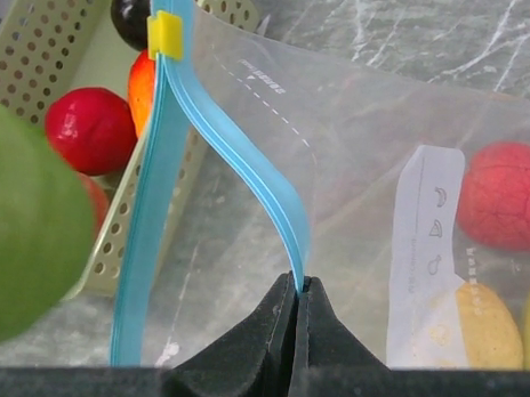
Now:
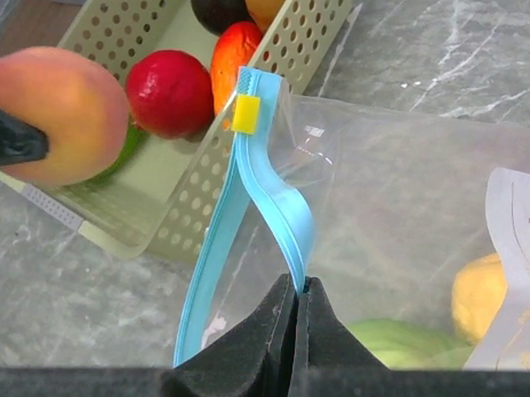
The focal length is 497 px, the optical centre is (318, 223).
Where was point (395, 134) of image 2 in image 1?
[317, 136]
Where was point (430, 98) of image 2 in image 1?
[345, 98]
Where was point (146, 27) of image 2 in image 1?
[59, 65]
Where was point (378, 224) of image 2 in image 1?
[313, 226]
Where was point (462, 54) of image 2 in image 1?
[369, 51]
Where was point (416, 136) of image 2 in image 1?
[337, 136]
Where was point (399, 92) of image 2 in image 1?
[315, 96]
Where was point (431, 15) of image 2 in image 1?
[336, 18]
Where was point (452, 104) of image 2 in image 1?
[367, 100]
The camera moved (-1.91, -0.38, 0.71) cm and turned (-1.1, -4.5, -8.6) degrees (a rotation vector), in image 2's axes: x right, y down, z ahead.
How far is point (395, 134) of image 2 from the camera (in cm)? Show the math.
In image 1: (317, 136)
Lens distortion: small
With the camera's turn undone = (317, 136) rotated by (1.1, 4.5, 8.6) degrees = (370, 130)
Shift in x = 370 − 395 = -25 px
Pixels from centre = 370 − 318 = 52 px
Depth = (focal length × move right − pixels from centre × move ahead) / shift = (497 × (-1.91) − 52 × 0.71) / (-25) = (-949.27 − 36.92) / (-25) = -986.19 / (-25) = 39.4 cm
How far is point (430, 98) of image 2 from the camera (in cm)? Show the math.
In image 1: (345, 98)
Lens distortion: small
With the camera's turn undone = (345, 98) rotated by (1.1, 4.5, 8.6) degrees = (404, 95)
Shift in x = 404 − 430 = -26 px
Pixels from centre = 404 − 318 = 86 px
Depth = (focal length × move right − pixels from centre × move ahead) / shift = (497 × (-1.91) − 86 × 0.71) / (-26) = (-949.27 − 61.06) / (-26) = -1010.33 / (-26) = 38.9 cm
